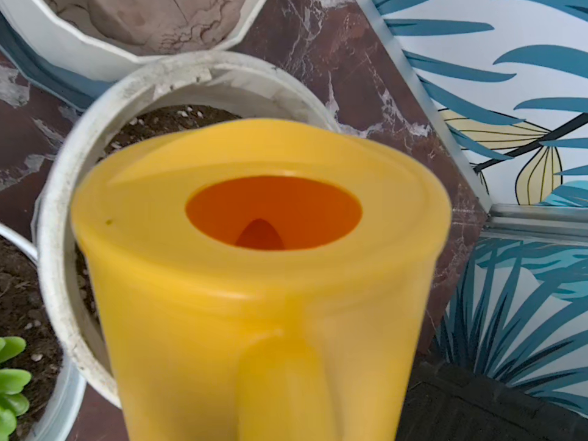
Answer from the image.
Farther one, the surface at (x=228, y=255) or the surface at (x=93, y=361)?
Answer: surface at (x=93, y=361)
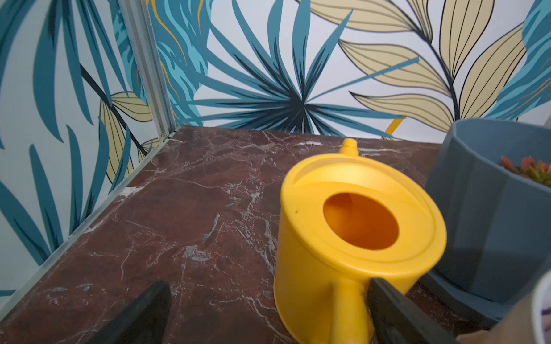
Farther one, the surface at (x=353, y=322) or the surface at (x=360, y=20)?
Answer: surface at (x=360, y=20)
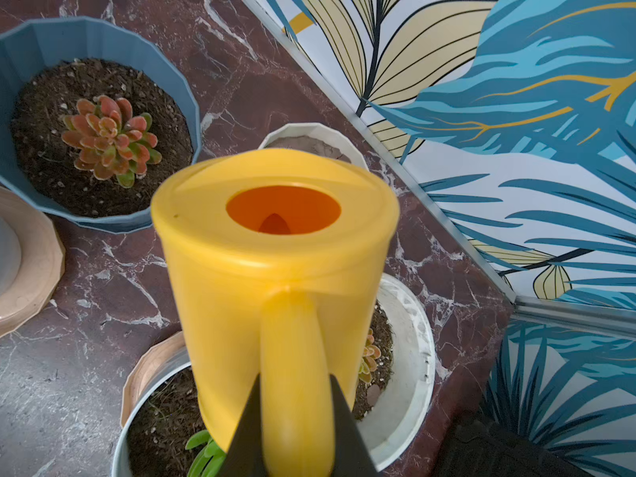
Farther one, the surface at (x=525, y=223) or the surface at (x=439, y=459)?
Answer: surface at (x=525, y=223)
